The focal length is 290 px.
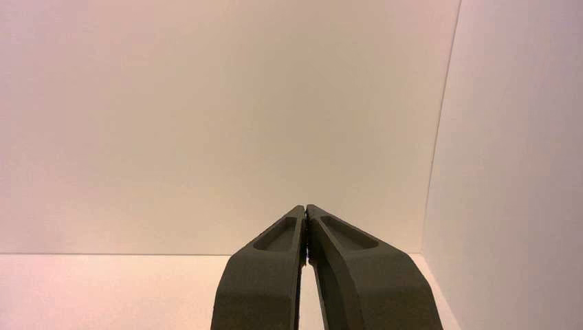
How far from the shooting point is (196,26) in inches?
17.97

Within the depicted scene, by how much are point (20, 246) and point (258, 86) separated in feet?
2.043

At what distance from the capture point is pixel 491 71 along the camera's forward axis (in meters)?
0.386

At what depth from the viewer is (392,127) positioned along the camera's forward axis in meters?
0.516

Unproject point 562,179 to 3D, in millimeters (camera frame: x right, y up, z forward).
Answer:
(282, -15, 299)

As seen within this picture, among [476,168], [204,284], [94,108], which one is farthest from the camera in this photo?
[204,284]

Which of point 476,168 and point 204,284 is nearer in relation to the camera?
point 476,168

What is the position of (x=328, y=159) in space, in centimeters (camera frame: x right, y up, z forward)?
(7.3, 1.0, 53.8)

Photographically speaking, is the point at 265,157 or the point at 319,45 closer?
the point at 319,45

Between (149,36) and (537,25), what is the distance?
0.518m

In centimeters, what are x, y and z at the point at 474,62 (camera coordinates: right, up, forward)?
(26.8, 15.0, 41.9)

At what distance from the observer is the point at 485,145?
406mm

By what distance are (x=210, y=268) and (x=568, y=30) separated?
26.08 inches

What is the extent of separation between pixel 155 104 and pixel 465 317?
2.058 feet

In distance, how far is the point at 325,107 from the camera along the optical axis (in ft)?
1.649

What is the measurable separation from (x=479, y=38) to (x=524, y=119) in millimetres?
143

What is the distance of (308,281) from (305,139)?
286 millimetres

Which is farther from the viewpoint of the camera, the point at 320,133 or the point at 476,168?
the point at 320,133

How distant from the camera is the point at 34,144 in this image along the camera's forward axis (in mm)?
535

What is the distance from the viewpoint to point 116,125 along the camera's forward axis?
51.8 cm

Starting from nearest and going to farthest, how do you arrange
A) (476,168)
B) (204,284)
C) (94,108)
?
(476,168), (94,108), (204,284)

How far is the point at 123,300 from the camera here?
55.9cm

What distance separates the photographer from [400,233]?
0.603 m
